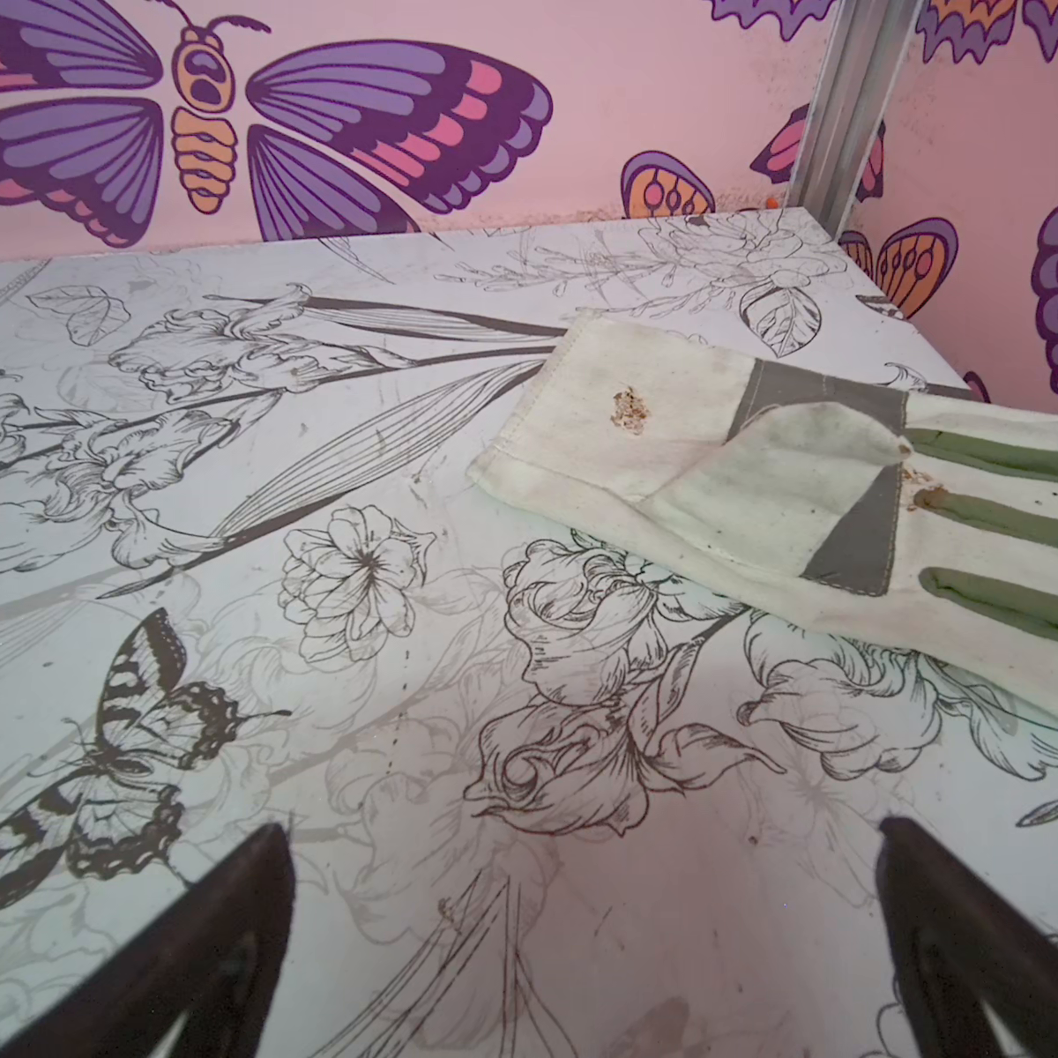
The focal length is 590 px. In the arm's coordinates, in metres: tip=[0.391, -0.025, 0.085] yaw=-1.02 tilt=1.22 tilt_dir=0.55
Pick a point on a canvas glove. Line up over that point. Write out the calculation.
Canvas glove: at (806, 513)
Spot straight below the gripper: (581, 950)
Offset right in the image ≈ 0.073 m
Offset up in the image ≈ 0.111 m
Image right, in the arm's axes = (cos(yaw), sin(yaw)) = (cos(-1.02), sin(-1.02)) = (0.523, -0.852)
Image up, in the arm's axes = (-sin(yaw), cos(yaw)) = (0.852, 0.523)
Move = offset right × image right + offset up × image up = 0.073 × (0.523, -0.852) + 0.111 × (0.852, 0.523) = (0.133, -0.004) m
New position = tip + move = (0.391, -0.025) + (0.133, -0.004) = (0.524, -0.029) m
Distance to move = √(0.133² + (-0.004)²) = 0.133 m
Lined up to begin with (within 0.02 m)? 0.133 ≥ 0.02, so no
